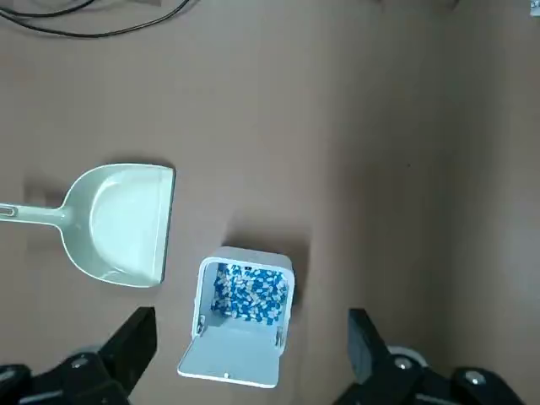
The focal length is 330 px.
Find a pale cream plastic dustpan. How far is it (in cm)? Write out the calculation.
Pixel: (111, 219)
Endpoints: (78, 267), (89, 170)
Size in the image = sqrt((89 - 78)^2 + (267 - 170)^2) = 98 px
Real size: about 18.1 cm
Depth = focal length * real size / size in the image = 330 * 18.1 / 98 = 60.9 cm
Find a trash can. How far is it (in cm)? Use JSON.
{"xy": [245, 286], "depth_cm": 62.0}
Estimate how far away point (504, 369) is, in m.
0.62
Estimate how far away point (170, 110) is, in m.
0.61
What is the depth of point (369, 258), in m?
0.62
